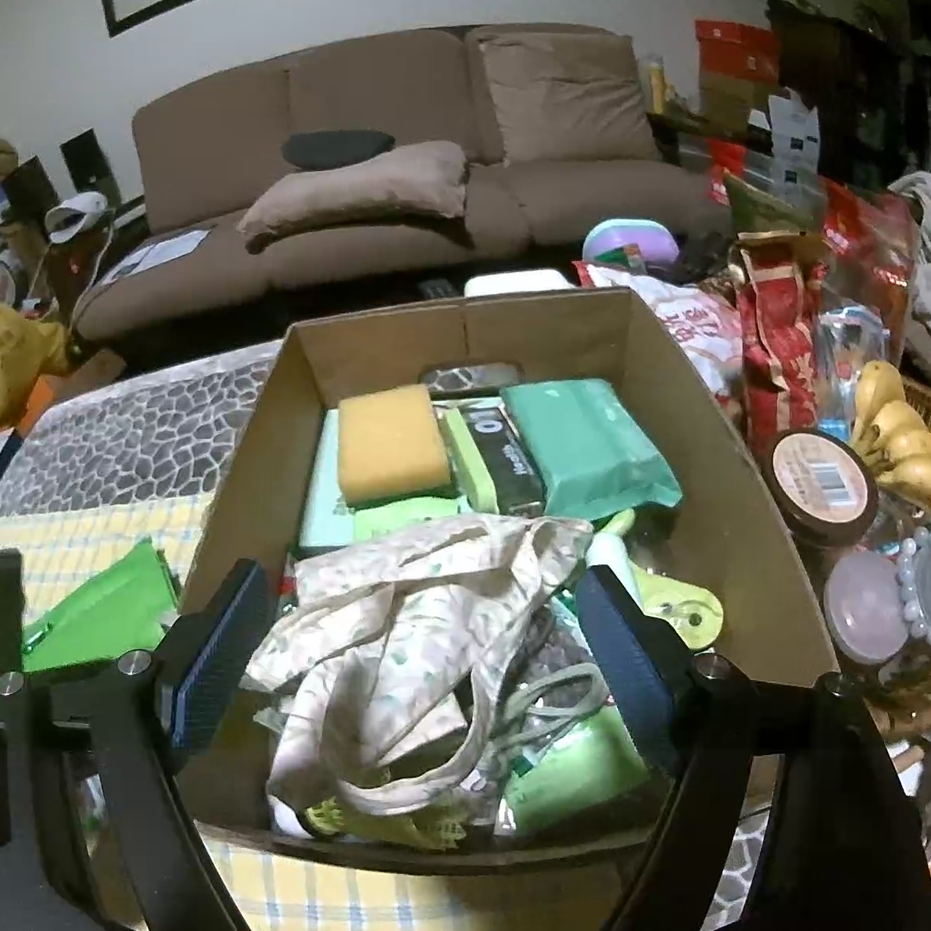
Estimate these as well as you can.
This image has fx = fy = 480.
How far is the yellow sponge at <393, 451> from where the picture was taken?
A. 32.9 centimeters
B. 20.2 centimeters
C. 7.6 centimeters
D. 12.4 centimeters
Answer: A
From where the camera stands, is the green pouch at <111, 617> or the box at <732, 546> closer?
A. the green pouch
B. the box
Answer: B
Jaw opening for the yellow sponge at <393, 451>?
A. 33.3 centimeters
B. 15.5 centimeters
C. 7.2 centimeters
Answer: C
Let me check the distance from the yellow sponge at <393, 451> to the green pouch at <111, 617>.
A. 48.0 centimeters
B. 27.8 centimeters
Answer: B
